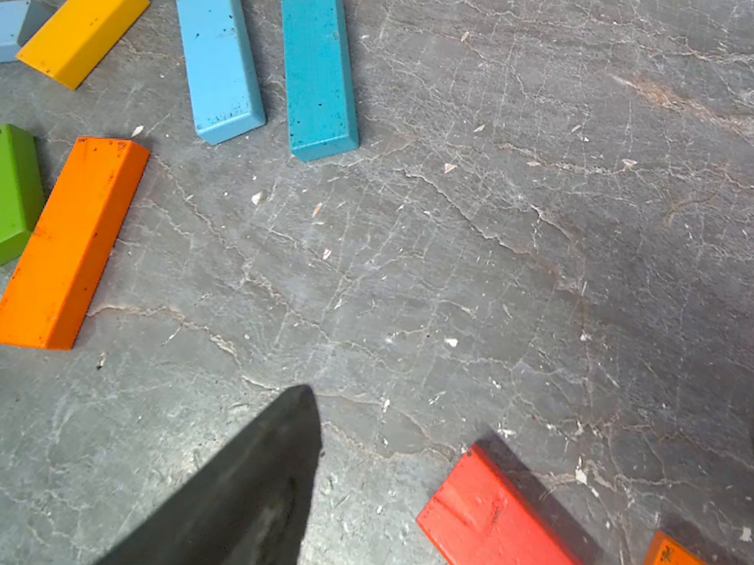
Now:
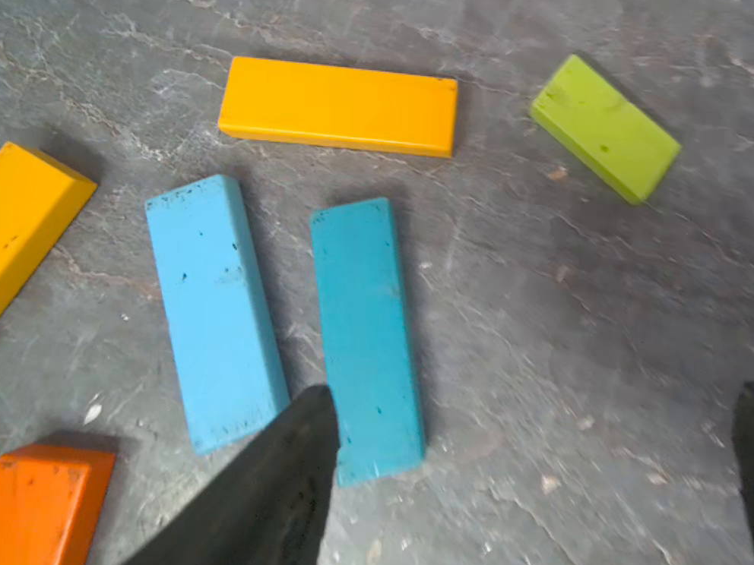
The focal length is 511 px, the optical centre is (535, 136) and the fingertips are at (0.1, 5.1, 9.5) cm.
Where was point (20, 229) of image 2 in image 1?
[100, 15]
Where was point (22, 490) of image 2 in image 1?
[90, 154]
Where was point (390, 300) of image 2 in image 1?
[332, 42]
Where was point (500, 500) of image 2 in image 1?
[411, 177]
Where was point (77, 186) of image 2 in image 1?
out of view
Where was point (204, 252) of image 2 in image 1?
[212, 21]
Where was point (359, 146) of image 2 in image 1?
out of view
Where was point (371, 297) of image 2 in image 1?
[319, 41]
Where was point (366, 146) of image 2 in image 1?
out of view
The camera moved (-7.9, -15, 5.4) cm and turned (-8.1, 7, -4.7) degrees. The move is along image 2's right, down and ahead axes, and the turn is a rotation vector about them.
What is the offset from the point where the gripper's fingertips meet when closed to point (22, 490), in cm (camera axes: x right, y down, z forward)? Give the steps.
In image 1: (90, 154)
Lens distortion: small
Without the rotation = (90, 154) rotated by (8.1, -7, 4.7) degrees = (-36, 35)
Disparity in y = 35 - 490 = -455 px
Pixels from centre = 35 - 136 = -101 px
Depth = (focal length * move down - pixels from centre * move ahead) / disparity = (511 * (-15) - (-101) * 5.4) / (-455) = (-7665 - (-545.4)) / (-455) = -7119.6 / (-455) = 15.6 cm
Right of the camera: about -15.7 cm
Down from the camera: about 10.2 cm
Offset = (right, down, depth) - fingertips = (-15.7, 10.2, 15.6) - (0.1, 5.1, 9.5) = (-15.8, 5.1, 6.1) cm
Between the fingers? no
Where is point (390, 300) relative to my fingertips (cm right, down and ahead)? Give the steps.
In image 1: (332, 42)
Lens distortion: small
Without the rotation = (332, 42) rotated by (8.1, -7, 4.7) degrees = (258, -64)
Disparity in y = -64 - 300 = -364 px
Pixels from centre = -64 - 136 = -200 px
Depth = (focal length * move down - pixels from centre * move ahead) / disparity = (511 * (-15) - (-200) * 5.4) / (-364) = (-7665 - (-1080)) / (-364) = -6585 / (-364) = 18.1 cm
Right of the camera: about -5.1 cm
Down from the camera: about 5.4 cm
Offset = (right, down, depth) - fingertips = (-5.1, 5.4, 18.1) - (0.1, 5.1, 9.5) = (-5.2, 0.3, 8.6) cm
Between the fingers? no
